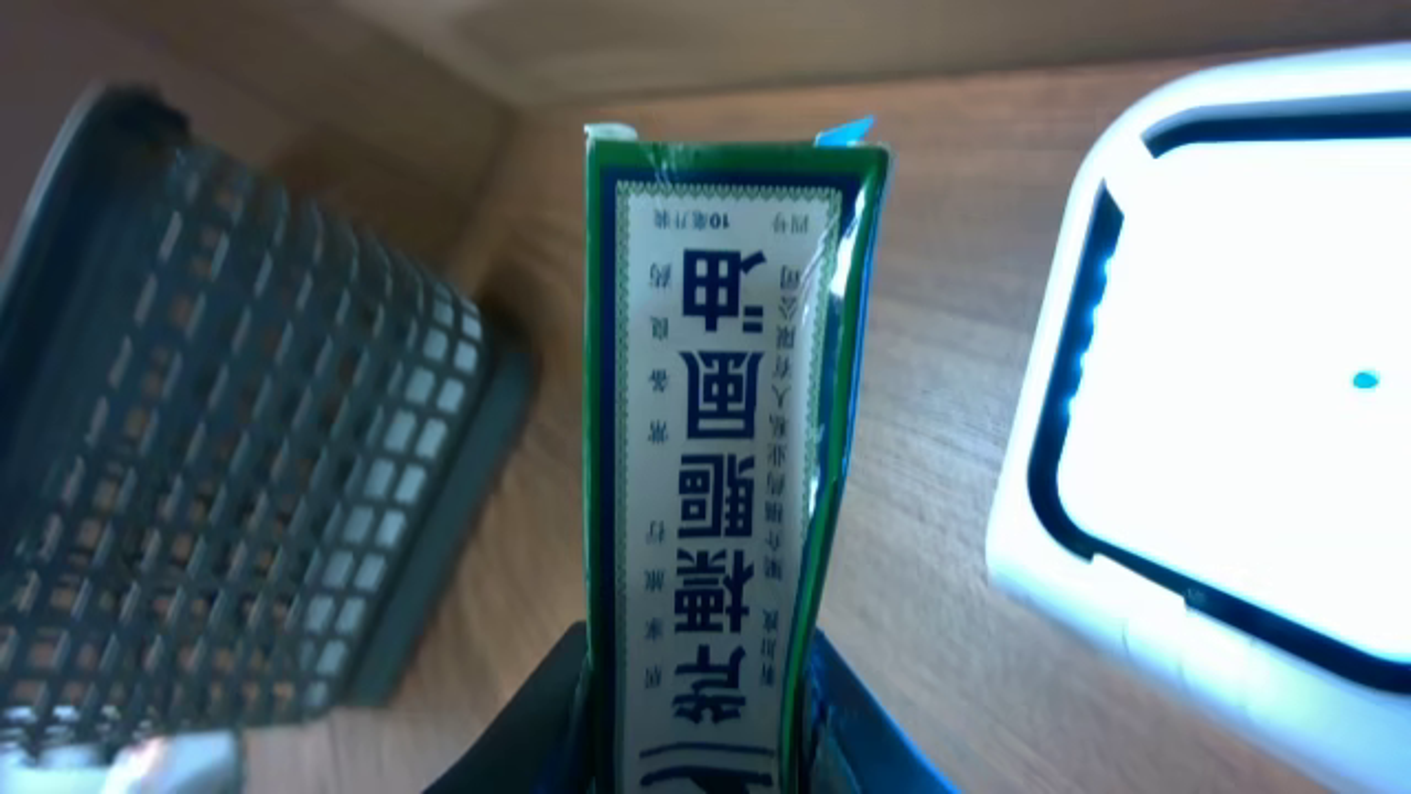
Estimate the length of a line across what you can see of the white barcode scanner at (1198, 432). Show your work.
Actual size ≈ 11.0 cm
Edge pixels: (1198, 73), (1198, 700)
Size in the image = 700 − 73 = 627 px
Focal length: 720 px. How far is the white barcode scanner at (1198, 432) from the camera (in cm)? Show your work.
Distance = focal length × actual size / size in the image = 720 × 11.0 / 627 = 12.6 cm
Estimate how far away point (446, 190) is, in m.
0.758
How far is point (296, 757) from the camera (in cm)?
66.3
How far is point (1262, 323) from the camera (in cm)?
11.5
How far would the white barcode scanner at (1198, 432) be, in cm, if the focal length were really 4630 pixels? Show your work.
Distance = focal length × actual size / size in the image = 4630 × 11.0 / 627 = 81.2 cm
